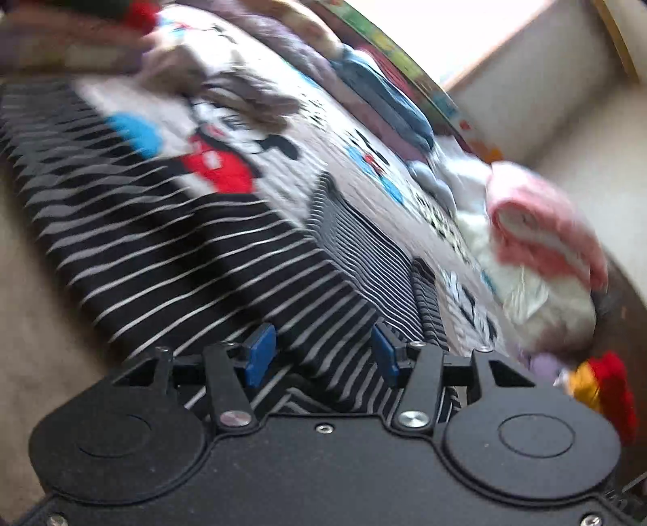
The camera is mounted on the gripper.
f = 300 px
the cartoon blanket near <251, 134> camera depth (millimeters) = 348
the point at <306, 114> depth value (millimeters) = 594
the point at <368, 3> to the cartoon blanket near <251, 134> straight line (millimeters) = 1522
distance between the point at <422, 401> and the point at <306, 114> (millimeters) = 637
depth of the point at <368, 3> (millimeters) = 1175
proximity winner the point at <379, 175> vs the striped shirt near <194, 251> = striped shirt near <194, 251>
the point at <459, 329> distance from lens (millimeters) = 452
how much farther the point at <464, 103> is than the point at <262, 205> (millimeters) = 1211
